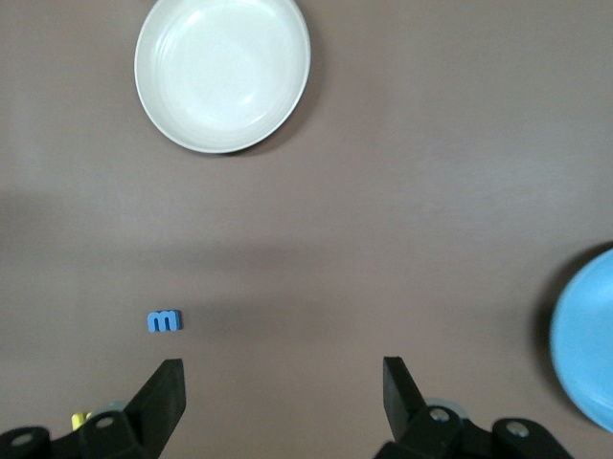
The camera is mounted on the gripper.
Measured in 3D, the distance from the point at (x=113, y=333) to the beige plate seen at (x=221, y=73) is 13.3 inches.
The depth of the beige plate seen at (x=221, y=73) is 16.5 inches.
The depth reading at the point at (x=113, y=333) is 17.7 inches.
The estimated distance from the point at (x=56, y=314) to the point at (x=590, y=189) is 24.6 inches.
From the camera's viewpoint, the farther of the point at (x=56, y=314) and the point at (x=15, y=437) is the point at (x=56, y=314).
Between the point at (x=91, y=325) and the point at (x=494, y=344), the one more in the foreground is the point at (x=494, y=344).
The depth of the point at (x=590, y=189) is 14.6 inches.
